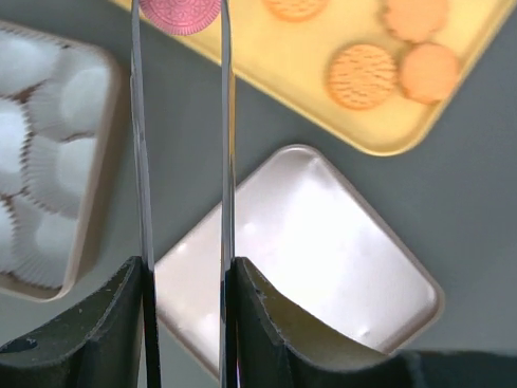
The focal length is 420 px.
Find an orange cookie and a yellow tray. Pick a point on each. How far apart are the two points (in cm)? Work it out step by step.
Orange cookie: pixel (362, 72), depth ≈ 30.7 cm
Yellow tray: pixel (281, 57), depth ≈ 31.2 cm
Difference across the image ≈ 6.1 cm
Depth difference = 31.2 - 30.7 = 0.5 cm
Distance = √(difference across the image² + depth difference²) = √(6.1² + 0.5²) = 6.1 cm
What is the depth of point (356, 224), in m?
0.33
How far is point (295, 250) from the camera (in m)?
0.34
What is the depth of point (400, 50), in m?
0.31
